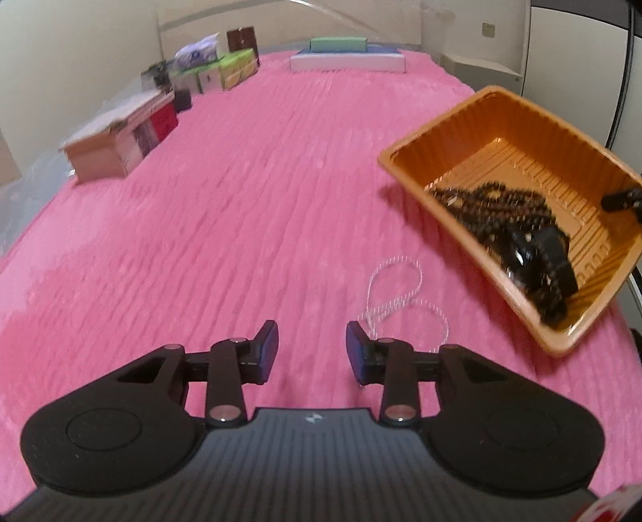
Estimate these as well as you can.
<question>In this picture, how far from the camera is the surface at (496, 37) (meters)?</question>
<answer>1.160 meters</answer>
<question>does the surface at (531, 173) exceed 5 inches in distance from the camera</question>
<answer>yes</answer>
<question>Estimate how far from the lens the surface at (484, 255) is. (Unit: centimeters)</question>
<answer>20.1 centimeters</answer>
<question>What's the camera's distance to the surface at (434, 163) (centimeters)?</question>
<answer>31.1 centimeters</answer>
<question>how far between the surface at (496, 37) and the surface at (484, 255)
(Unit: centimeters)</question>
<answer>186.0 centimeters</answer>
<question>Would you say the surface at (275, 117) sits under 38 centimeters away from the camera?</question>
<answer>no</answer>
